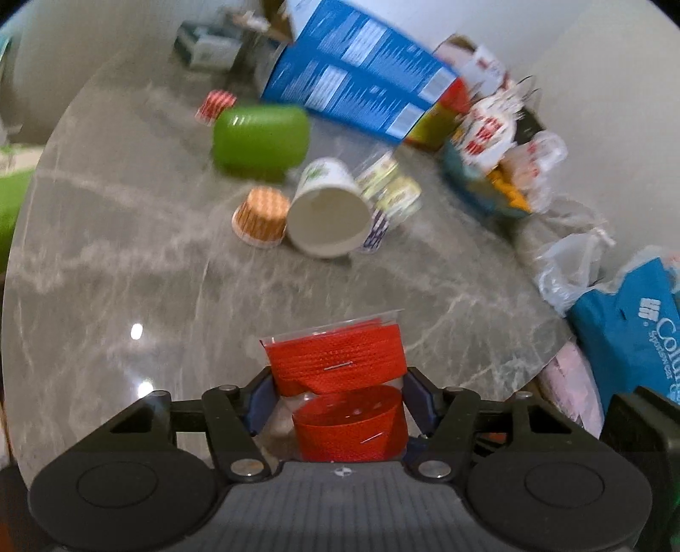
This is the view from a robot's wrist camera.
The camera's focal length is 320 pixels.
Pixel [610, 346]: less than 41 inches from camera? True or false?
true

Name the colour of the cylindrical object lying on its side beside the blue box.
It is green.

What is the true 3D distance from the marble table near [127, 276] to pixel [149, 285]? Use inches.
About 0.7 inches, straight-line.

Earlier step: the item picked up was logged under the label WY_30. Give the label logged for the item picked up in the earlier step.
WY_30

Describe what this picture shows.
A black gripper holds a red, mesh-like item in clear plastic over a grey marble-patterned table, with cups, a green cylindrical object, a blue box and assorted bags further back.

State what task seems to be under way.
Picking up or placing a red packaged item

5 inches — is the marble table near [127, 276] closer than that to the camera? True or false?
false

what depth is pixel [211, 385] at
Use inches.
Estimated at 6.6 inches.

